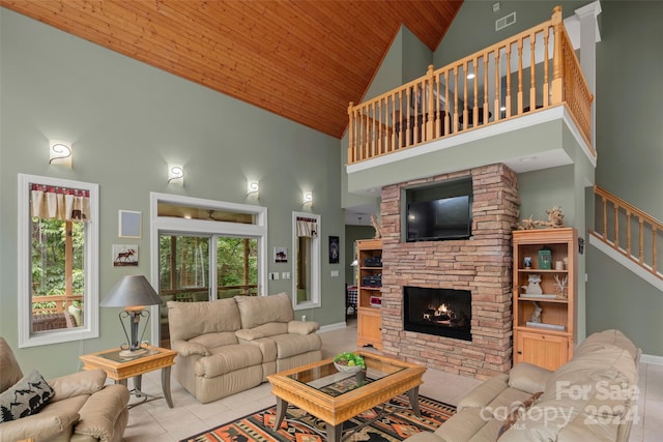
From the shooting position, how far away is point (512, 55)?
599cm

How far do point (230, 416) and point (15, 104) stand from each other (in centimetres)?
414

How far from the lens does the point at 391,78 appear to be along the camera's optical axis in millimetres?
6844

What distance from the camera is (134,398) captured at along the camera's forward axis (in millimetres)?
3785

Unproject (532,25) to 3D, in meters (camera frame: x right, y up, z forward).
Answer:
(3.41, 3.31, 6.16)

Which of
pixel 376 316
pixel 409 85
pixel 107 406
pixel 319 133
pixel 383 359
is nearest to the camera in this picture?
pixel 107 406

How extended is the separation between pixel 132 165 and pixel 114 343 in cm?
236

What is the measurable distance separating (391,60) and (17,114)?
5712mm

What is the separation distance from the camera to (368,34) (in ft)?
21.0

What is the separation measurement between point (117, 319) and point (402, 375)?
3747mm

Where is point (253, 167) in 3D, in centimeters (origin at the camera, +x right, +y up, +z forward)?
(-138, 95, 643)

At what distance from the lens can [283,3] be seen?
522 cm

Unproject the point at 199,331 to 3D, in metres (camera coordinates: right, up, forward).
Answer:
(-1.55, -1.30, 4.26)

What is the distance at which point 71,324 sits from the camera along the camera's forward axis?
4.48 m

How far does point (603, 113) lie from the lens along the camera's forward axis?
19.1 ft

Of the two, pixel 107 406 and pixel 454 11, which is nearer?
pixel 107 406

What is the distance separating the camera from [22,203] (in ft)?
13.3

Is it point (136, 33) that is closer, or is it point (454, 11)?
point (136, 33)

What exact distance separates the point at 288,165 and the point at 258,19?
2524 millimetres

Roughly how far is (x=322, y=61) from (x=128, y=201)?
387 cm

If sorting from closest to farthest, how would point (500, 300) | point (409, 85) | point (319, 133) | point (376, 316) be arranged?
1. point (500, 300)
2. point (409, 85)
3. point (376, 316)
4. point (319, 133)

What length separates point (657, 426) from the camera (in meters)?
3.11

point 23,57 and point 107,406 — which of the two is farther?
point 23,57
